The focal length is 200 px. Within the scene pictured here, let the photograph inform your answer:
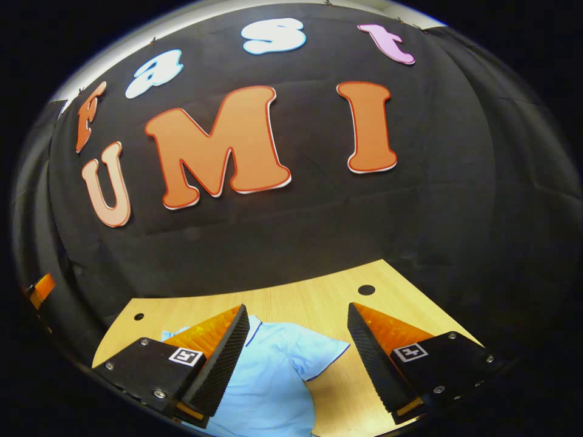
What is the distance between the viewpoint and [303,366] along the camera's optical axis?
11.43 inches

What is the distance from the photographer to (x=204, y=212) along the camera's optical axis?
0.483 metres

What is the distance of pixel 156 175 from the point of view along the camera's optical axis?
0.411m

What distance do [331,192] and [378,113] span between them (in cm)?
28.9

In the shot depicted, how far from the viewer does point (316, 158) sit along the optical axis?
462 millimetres

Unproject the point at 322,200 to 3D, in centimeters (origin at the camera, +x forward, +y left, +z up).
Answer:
(51.8, -8.4, 5.5)

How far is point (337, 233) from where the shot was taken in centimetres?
57.5

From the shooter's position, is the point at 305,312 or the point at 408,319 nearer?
the point at 408,319

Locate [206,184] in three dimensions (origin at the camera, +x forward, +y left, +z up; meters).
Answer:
(0.447, 0.213, 0.096)

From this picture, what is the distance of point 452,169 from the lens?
0.476 metres

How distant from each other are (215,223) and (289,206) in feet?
0.681

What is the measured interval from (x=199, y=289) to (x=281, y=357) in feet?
1.398

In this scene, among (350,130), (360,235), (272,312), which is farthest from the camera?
(360,235)

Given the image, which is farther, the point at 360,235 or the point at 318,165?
the point at 360,235

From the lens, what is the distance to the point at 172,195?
0.441m

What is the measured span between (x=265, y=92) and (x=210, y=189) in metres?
0.305

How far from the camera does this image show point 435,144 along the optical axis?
469 millimetres
